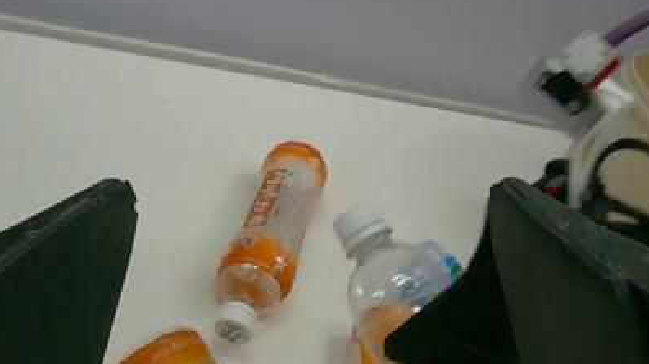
Check whether the bottle at column 258, row 264 measures more than 10 centimeters from side to side. Answer yes or no.
No.
Depth to the bottle at column 258, row 264, please. (in centimetres) Tell me briefly.
It's about 50.6 centimeters away.
